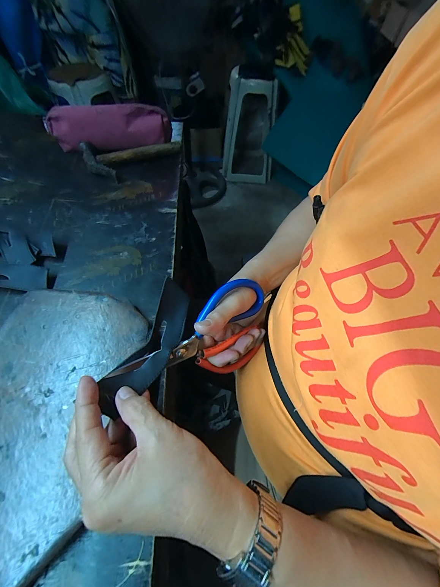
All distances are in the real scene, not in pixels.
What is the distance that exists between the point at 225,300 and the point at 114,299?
0.145m

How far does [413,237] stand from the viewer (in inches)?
5.98

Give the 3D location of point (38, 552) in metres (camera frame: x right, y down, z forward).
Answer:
(-0.133, 0.190, 0.178)

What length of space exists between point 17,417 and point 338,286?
12.12 inches

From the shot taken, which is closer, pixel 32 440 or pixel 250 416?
pixel 32 440

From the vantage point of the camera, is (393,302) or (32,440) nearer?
(393,302)

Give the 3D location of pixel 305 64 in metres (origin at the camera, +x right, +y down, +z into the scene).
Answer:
(0.450, -1.198, 1.238)

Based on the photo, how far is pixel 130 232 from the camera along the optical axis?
1.259 ft

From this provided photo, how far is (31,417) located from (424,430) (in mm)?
303

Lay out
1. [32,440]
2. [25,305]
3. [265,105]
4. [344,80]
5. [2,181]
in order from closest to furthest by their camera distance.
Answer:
[32,440], [25,305], [2,181], [344,80], [265,105]

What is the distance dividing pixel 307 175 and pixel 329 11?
76.4 centimetres

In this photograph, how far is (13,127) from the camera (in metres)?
0.532

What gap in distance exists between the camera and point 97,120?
1.484 ft

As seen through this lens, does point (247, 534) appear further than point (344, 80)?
No

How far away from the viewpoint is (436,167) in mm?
143

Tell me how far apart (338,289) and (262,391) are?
0.158 m

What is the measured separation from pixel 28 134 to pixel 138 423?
64.7cm

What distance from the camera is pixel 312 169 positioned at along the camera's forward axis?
148.2 cm

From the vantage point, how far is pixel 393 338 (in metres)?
0.146

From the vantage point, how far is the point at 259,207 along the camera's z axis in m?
1.523

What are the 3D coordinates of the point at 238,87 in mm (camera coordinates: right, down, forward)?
(102, -1074, 1240)

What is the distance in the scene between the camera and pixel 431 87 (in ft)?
0.504

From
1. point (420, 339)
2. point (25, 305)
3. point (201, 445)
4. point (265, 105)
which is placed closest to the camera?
point (420, 339)
